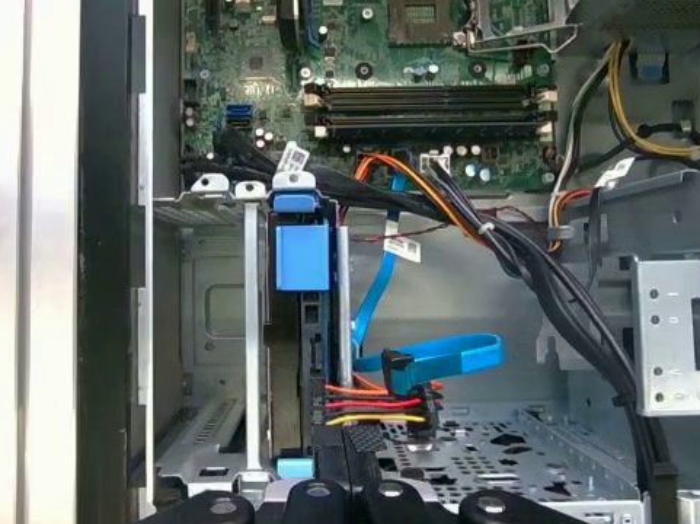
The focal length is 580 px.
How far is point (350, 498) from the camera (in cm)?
13.0
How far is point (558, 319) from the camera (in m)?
0.269
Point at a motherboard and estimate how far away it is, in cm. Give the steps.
Pixel: (373, 12)
Endpoints: (185, 29), (566, 34)
Size in the image = sqrt((566 - 185)^2 + (34 - 29)^2) = 381 px
Actual size ≈ 24.6 cm
Distance from the camera = focal length * actual size / size in the image = 580 * 24.6 / 381 = 37.4 cm
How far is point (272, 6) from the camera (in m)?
0.385
